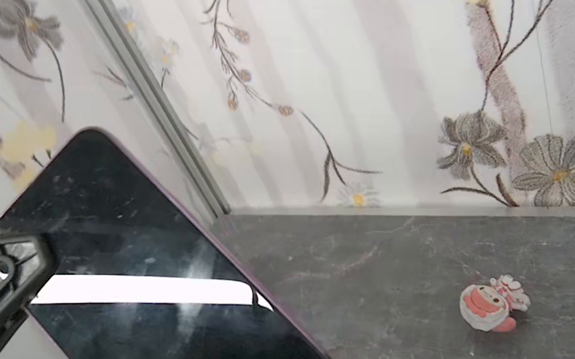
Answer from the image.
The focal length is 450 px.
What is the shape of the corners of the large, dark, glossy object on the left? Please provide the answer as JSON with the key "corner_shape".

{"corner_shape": "rounded"}

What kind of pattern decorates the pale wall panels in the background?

The pale wall panels are decorated with a floral pattern of blossoms and thin branching stems.

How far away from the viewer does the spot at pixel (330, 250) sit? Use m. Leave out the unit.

0.695

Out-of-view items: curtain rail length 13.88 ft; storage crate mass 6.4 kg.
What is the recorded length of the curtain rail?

13.88 ft

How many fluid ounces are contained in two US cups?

16 US fluid ounces

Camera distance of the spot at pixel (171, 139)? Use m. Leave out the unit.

0.859

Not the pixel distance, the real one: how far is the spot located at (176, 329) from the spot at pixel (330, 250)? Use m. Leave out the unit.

0.534

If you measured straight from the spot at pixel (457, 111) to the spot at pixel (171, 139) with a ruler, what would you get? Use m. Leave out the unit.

0.506

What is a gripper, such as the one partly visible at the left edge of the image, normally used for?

A gripper is normally used for grasping, holding and moving objects.

